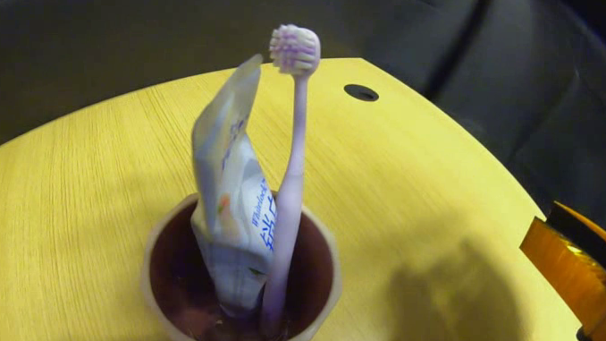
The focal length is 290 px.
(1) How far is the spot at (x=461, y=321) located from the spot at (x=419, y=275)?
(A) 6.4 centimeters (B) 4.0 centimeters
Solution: A
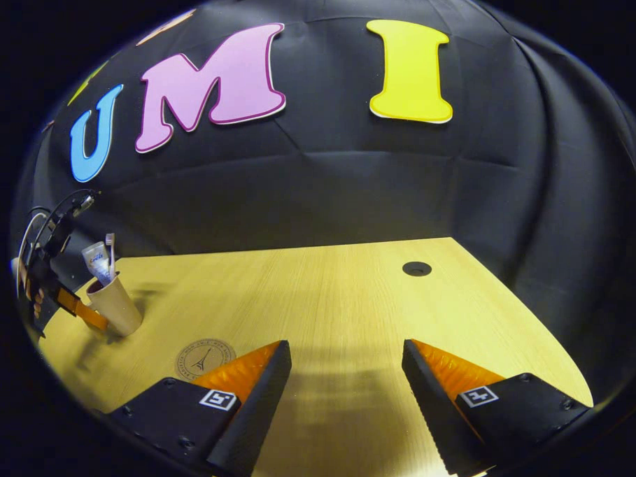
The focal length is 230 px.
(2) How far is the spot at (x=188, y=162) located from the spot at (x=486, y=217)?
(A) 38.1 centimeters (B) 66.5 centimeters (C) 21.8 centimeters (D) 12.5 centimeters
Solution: B
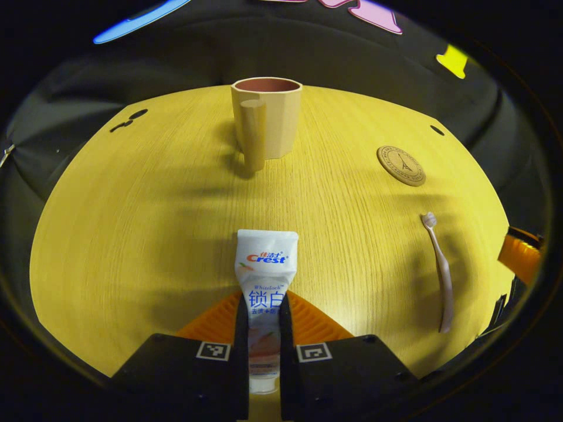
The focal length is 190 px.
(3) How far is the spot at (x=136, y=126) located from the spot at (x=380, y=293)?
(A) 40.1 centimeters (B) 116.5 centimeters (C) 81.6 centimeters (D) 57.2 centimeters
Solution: D
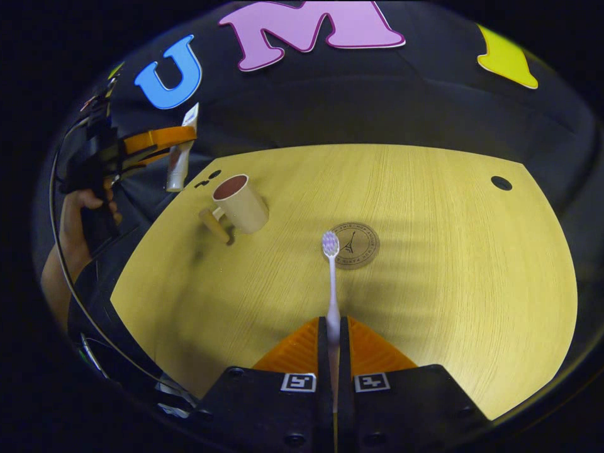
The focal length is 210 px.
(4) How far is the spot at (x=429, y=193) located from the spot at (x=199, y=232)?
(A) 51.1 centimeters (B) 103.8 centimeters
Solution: A
